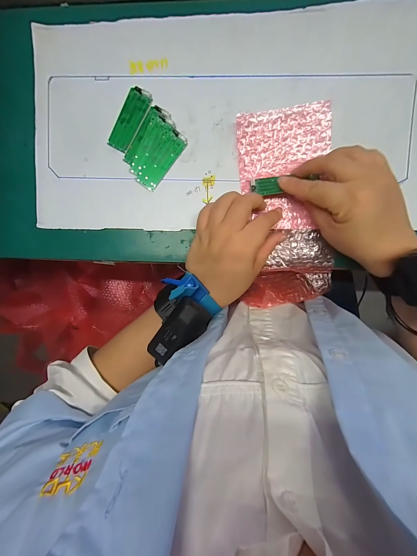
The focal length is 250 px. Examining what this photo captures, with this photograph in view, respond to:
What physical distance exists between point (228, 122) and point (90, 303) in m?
0.852

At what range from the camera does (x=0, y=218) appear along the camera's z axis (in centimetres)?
32.7

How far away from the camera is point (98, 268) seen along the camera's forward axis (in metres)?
0.896

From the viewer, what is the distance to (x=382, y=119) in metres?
0.277

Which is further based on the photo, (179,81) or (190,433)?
(179,81)

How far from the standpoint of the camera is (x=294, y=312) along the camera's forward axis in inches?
11.04

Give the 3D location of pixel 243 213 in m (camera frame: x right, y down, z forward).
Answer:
(0.036, -0.066, 0.252)

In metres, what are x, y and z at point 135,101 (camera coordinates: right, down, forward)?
(-0.086, -0.208, 0.292)

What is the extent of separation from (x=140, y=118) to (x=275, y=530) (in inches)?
14.72

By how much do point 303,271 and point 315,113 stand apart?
0.173m

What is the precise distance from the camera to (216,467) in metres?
0.139

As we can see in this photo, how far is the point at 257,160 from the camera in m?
0.286

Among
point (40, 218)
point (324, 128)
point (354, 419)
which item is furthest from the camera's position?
point (40, 218)

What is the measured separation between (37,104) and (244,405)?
1.313 feet

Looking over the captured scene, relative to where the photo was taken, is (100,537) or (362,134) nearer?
(100,537)

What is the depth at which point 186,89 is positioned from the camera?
290 mm

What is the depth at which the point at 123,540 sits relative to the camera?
11.2cm

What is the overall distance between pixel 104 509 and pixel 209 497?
0.053m

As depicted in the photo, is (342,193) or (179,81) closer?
(342,193)

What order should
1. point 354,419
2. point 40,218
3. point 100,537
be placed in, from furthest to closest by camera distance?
1. point 40,218
2. point 354,419
3. point 100,537

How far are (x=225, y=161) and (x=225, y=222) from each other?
0.090 meters

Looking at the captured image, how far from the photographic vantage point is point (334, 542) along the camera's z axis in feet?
0.397

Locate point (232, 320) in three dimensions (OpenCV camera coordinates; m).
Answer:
(0.026, 0.046, 0.264)
